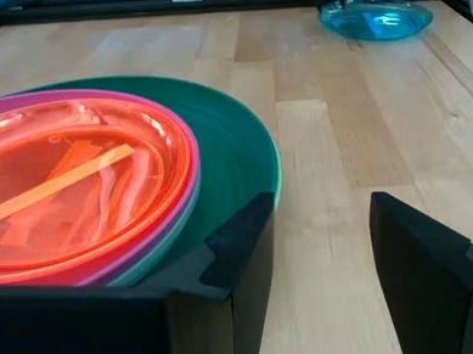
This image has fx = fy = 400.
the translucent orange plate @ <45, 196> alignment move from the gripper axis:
Left 14.6 cm, down 5.1 cm.
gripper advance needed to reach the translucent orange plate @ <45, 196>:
10.1 cm.
